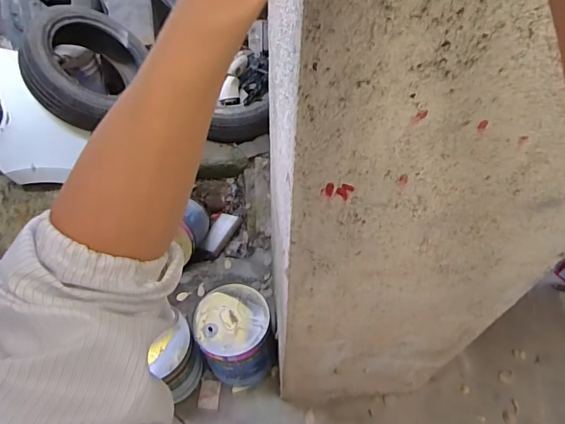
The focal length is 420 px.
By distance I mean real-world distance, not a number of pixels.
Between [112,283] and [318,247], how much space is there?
0.444m

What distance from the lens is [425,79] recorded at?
0.424m

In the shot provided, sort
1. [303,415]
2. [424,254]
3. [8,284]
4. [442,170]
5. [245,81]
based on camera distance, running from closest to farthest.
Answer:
[8,284], [442,170], [424,254], [303,415], [245,81]

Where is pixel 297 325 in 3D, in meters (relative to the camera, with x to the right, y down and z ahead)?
(0.034, 0.254, 0.938)

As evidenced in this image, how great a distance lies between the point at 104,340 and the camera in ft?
0.802

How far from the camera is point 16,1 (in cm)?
208.1

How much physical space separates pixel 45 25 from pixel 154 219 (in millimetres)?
1899

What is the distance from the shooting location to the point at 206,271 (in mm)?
1871

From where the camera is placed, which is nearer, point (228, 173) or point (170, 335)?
point (170, 335)

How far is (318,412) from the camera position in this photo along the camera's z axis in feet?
5.043

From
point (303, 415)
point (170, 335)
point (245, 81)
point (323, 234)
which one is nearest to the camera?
point (323, 234)

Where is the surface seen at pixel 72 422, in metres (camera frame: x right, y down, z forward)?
(-0.116, 0.116, 0.232)

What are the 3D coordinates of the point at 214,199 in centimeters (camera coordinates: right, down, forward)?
(-35.6, -6.5, 220.9)

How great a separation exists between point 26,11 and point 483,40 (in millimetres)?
2339

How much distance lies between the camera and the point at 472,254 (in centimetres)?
73.8

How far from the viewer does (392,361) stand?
1243 mm

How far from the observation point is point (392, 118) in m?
0.465

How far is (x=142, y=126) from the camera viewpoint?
0.832ft

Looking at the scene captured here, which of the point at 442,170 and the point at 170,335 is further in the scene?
the point at 170,335

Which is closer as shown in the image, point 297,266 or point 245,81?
point 297,266

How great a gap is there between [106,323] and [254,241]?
1723 millimetres

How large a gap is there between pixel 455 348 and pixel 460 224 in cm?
64.5

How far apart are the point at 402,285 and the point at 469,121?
42.0cm
